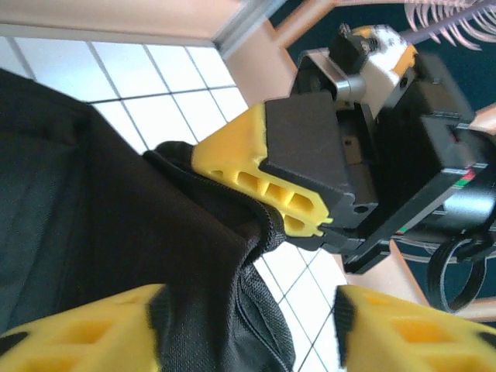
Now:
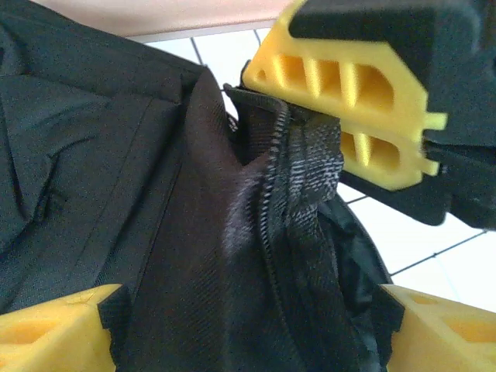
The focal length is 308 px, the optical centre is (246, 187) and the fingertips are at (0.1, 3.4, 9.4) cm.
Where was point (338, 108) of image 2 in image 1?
[276, 203]
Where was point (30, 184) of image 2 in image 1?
out of view
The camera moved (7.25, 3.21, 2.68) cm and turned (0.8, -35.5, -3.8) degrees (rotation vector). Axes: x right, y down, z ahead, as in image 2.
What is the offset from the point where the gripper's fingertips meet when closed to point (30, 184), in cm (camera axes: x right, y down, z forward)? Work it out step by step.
Same point in image 1: out of view, so can't triangulate
Depth by eye ≈ 20.8 cm
Right of the camera ≈ -14.8 cm
Down from the camera ≈ -0.3 cm
From the fingertips = (right, down, depth) - fingertips = (-14.8, -0.3, 20.8) - (0.1, 3.4, 9.4) = (-14.9, -3.7, 11.4) cm
If I closed now, would that point be between the fingertips? no
